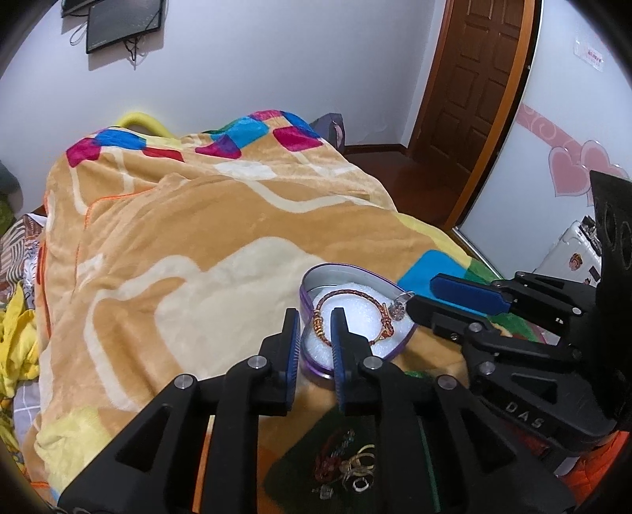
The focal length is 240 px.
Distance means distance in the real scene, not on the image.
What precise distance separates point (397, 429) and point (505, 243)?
1252 millimetres

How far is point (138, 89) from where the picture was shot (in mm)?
739

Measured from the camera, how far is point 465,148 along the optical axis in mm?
1434

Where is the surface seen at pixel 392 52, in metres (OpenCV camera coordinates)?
(0.553, -1.467, 1.240)

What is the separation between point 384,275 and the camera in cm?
23.9

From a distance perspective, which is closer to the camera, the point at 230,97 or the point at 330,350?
the point at 330,350

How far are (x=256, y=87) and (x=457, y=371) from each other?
1.461 meters

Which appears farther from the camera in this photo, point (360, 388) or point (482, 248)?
point (482, 248)

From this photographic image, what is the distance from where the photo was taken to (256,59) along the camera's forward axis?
959mm

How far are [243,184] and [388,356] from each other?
0.254 m

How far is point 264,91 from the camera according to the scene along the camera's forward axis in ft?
3.728

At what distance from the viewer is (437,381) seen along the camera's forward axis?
0.065 meters

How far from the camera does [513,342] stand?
0.078 meters

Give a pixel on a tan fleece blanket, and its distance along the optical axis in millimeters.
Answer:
[166,237], 218 millimeters

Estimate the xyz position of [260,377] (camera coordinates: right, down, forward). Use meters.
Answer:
(-0.018, 0.041, 0.073)

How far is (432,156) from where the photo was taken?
1.761 metres

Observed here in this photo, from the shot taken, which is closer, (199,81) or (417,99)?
(199,81)

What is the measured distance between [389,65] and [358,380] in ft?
6.469
